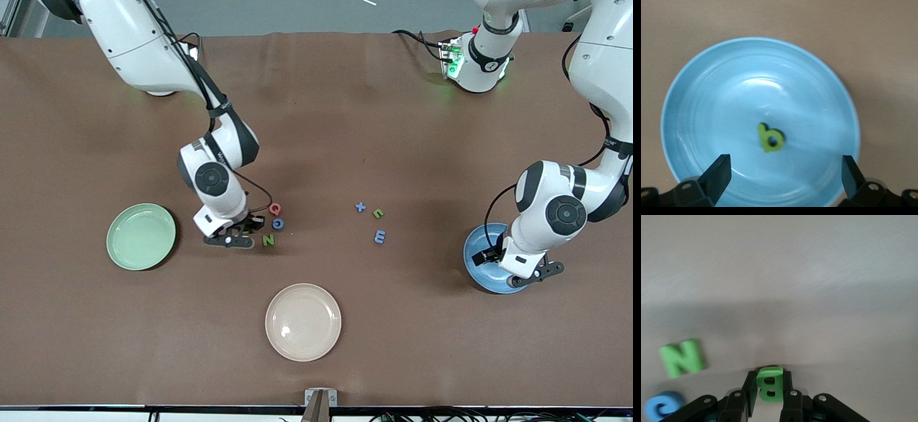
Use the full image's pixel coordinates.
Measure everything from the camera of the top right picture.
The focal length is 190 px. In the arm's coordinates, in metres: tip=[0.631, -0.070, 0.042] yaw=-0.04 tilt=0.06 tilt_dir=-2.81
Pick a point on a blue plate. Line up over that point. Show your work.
Blue plate: at (801, 88)
Going straight down, the gripper lands at: (790, 148)
Offset right in the picture: about 0.012 m
Offset up in the picture: about 0.066 m
Picture right, in the arm's axes = (cos(yaw), sin(yaw)) = (cos(-0.04), sin(-0.04)) = (0.999, -0.040)
Picture up, in the arm's axes = (-sin(yaw), cos(yaw)) = (0.040, 0.999)
Move = offset right * picture right + offset up * picture up = 0.012 * (0.999, -0.040) + 0.066 * (0.040, 0.999) = (0.015, 0.065) m
Target = tip + move = (0.631, -0.070) + (0.015, 0.065) = (0.646, -0.005) m
Distance to move = sqrt(0.015^2 + 0.065^2) = 0.067 m
Already lined up (within 0.02 m)? 0.067 >= 0.02, so no
